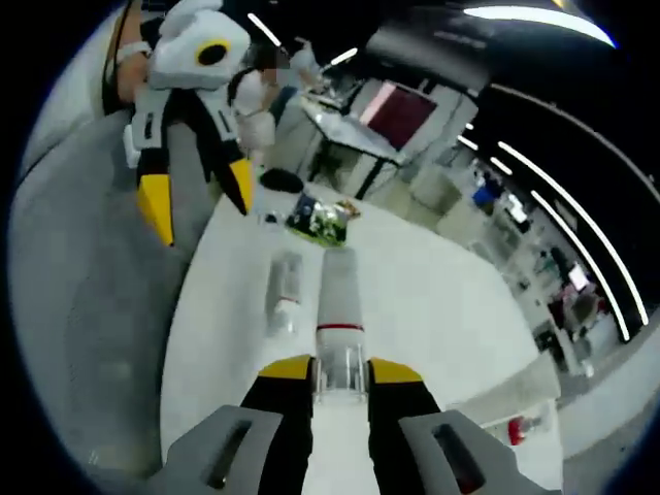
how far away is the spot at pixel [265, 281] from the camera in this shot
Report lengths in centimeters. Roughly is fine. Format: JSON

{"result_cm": 28}

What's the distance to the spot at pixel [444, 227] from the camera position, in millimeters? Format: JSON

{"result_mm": 2707}

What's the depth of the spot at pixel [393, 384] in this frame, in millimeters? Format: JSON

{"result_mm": 75}

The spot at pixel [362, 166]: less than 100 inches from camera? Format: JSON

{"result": true}

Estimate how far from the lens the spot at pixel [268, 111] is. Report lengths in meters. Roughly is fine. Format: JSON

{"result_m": 1.34}

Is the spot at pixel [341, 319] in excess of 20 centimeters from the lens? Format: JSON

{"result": false}

